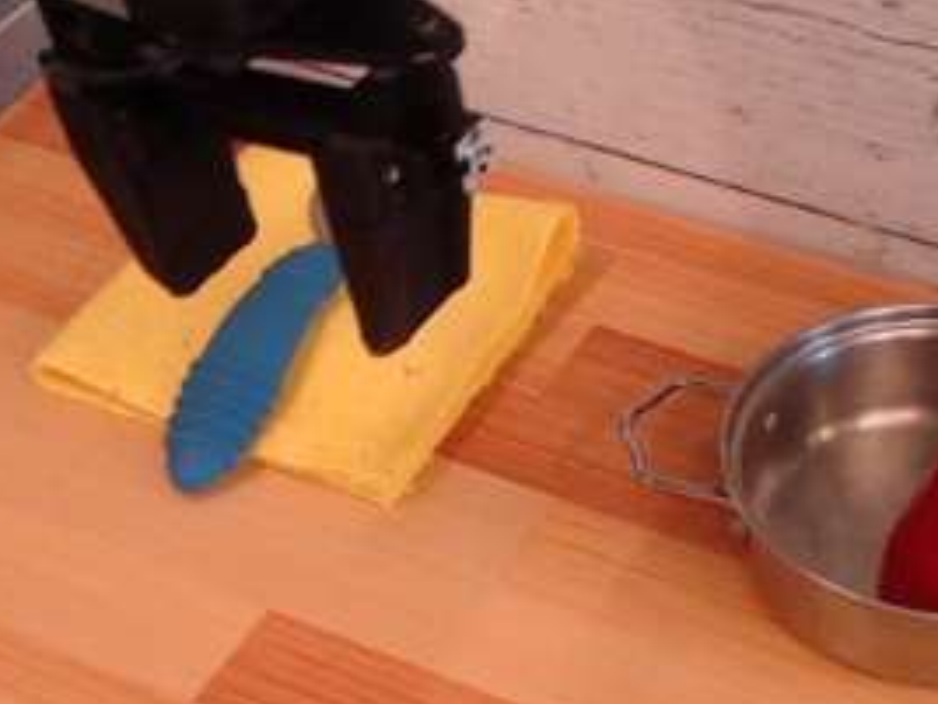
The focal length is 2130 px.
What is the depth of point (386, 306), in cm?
39.3
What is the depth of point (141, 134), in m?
0.409
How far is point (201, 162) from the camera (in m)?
0.425
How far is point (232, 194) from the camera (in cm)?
43.6
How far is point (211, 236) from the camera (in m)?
0.434
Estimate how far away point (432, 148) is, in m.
0.369
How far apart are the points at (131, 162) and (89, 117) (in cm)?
1.2
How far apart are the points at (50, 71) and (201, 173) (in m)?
0.038
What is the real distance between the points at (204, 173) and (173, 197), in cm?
1.0
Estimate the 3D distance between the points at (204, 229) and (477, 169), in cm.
8.2
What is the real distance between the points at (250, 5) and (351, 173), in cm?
3.3
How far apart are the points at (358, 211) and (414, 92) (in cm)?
2.3
